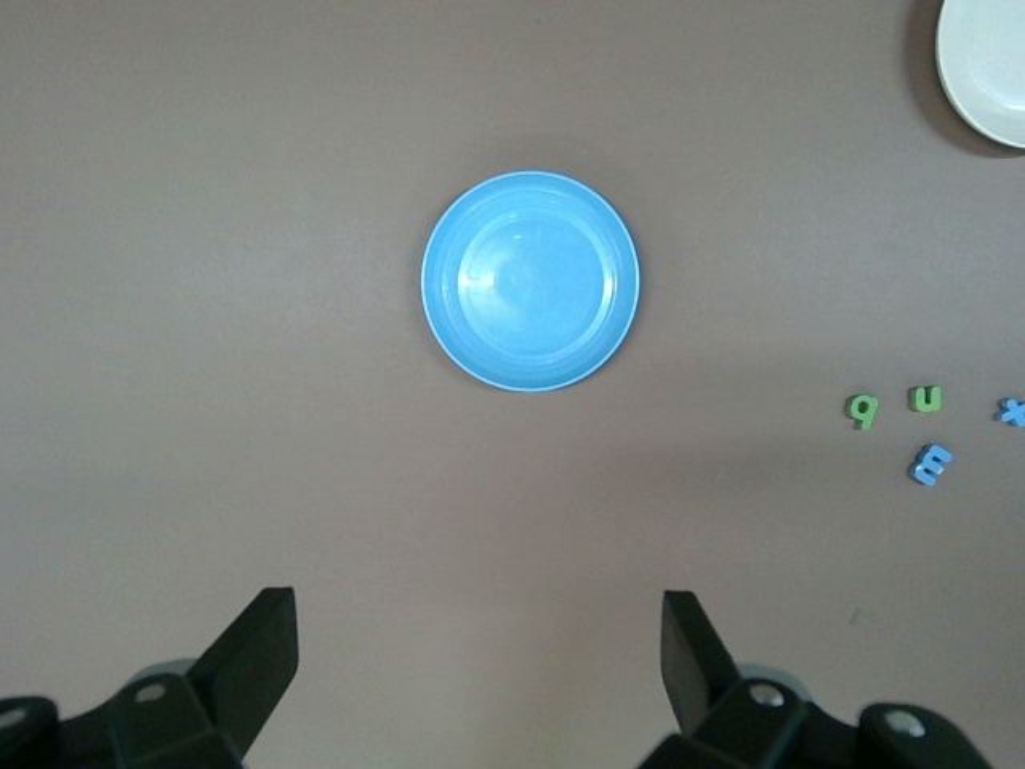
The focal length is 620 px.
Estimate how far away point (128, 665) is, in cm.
65.0
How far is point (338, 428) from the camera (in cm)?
61.5
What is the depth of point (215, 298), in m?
0.60
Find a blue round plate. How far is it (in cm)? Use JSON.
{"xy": [532, 273], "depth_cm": 58.8}
